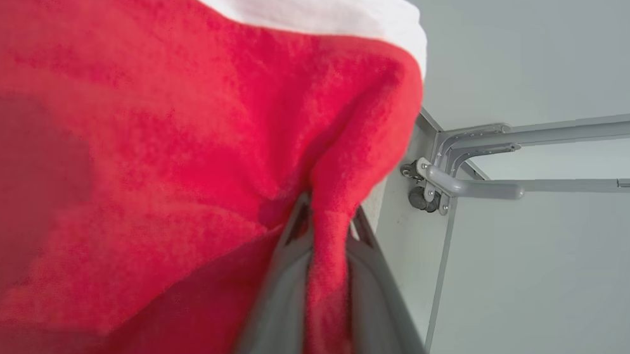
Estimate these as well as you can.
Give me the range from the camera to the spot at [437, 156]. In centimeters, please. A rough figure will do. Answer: The spot at [437, 156] sits about 81 centimetres away.
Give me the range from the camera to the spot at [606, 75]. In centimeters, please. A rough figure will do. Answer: The spot at [606, 75] sits about 50 centimetres away.
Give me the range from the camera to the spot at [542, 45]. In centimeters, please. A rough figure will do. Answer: The spot at [542, 45] sits about 50 centimetres away.
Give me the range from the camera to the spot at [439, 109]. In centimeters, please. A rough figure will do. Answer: The spot at [439, 109] sits about 72 centimetres away.
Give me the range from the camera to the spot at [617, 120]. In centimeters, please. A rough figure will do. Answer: The spot at [617, 120] sits about 56 centimetres away.
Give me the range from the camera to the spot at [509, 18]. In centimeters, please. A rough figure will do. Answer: The spot at [509, 18] sits about 49 centimetres away.
